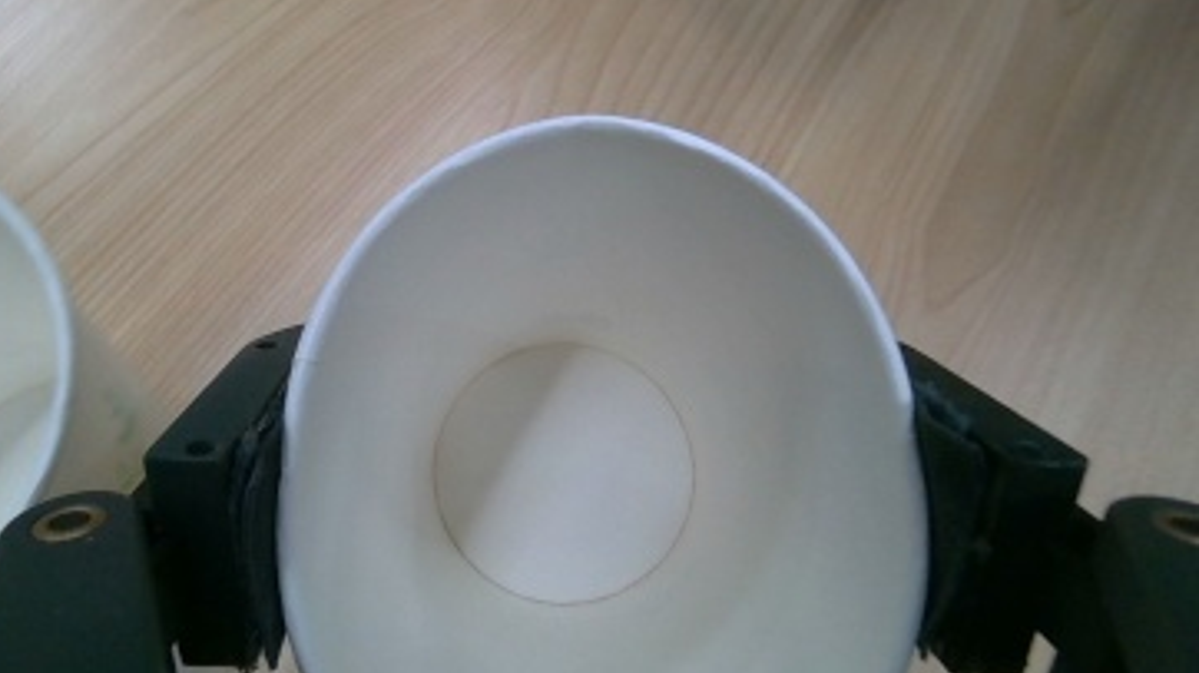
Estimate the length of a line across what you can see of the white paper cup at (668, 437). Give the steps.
Real span ~ 6.8 cm
Edge pixels: (290, 434), (909, 439)
Apparent span = sqrt((909 - 290)**2 + (439 - 434)**2) = 619 px
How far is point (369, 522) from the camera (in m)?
0.094
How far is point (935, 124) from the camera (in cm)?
21.7
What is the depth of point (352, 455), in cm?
9.0
